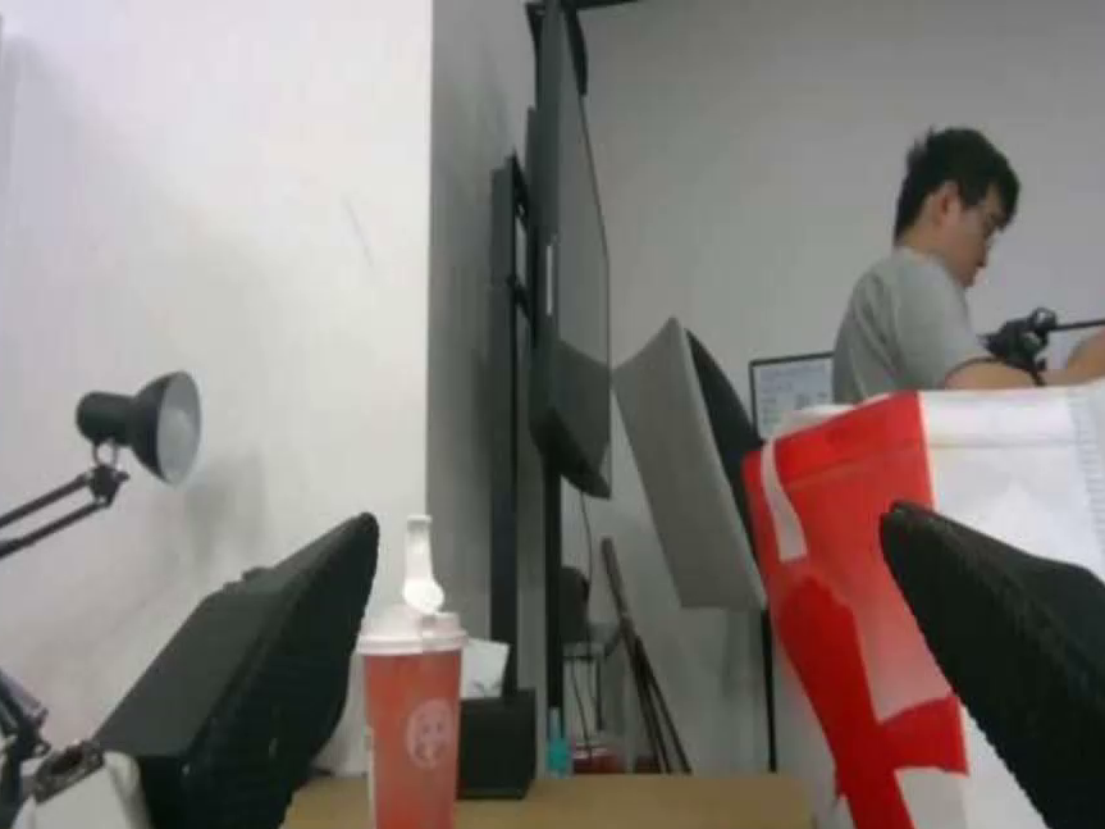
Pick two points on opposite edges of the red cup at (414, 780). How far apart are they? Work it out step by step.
Physical size ≈ 6.5 cm
Edge pixels: (369, 780), (456, 780)
Apparent size = 456 - 369 = 87 px
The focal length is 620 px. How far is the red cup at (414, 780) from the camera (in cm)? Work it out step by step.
Depth = focal length * physical size / apparent size = 620 * 6.5 / 87 = 46.3 cm
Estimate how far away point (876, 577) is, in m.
0.370
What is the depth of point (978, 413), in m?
0.359
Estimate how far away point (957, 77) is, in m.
3.287
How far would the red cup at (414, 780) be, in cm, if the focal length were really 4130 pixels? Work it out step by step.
Depth = focal length * physical size / apparent size = 4130 * 6.5 / 87 = 308.6 cm
